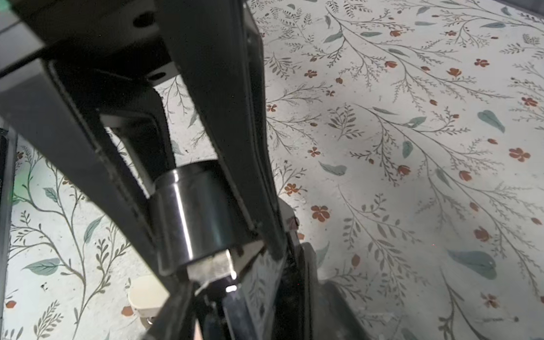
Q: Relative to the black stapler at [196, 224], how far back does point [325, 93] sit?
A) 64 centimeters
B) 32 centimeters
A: B
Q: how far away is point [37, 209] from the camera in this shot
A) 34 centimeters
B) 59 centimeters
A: A
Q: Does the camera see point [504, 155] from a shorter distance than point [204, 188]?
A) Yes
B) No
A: B
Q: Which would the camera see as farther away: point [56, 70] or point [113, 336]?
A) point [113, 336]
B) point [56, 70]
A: A
